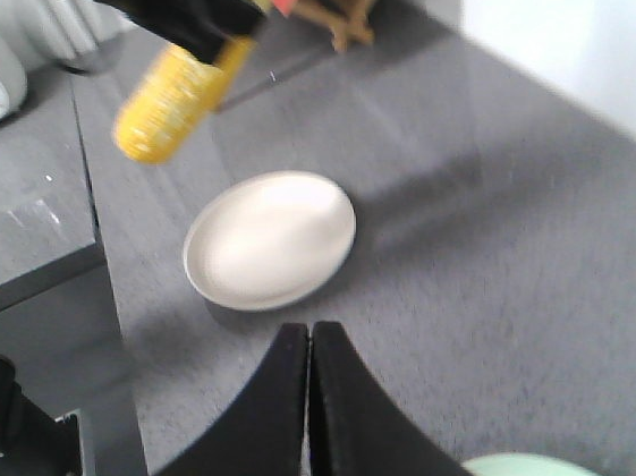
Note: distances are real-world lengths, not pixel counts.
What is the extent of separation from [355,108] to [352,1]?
18.3 cm

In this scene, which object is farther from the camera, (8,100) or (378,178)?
(8,100)

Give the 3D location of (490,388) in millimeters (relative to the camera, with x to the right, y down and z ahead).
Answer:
(144, 125, 474)

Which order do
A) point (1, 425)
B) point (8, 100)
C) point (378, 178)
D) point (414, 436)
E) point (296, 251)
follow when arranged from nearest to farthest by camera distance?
point (414, 436) → point (1, 425) → point (296, 251) → point (378, 178) → point (8, 100)

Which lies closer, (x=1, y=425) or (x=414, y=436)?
(x=414, y=436)

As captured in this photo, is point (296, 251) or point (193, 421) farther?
point (296, 251)

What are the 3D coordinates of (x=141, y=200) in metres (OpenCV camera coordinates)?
(-0.237, -0.051, 0.748)

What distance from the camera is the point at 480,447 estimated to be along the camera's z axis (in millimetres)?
443

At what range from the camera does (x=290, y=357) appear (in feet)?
0.323

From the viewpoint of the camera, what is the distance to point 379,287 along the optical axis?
0.569m

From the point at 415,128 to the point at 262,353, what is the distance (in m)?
0.370

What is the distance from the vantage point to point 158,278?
64.2 centimetres

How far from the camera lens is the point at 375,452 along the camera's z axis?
0.234ft

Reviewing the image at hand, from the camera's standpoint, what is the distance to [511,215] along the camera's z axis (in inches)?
23.67

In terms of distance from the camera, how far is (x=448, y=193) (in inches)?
25.28

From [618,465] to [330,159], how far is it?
46.0 cm

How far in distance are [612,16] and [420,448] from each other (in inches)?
24.45

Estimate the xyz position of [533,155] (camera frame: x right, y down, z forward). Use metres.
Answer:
(0.251, -0.096, 0.656)

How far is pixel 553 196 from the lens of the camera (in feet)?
1.994

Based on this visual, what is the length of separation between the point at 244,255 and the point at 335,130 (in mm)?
243

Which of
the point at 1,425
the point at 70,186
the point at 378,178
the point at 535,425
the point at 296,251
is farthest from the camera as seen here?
the point at 70,186

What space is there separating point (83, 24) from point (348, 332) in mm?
905

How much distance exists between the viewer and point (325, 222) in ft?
2.085
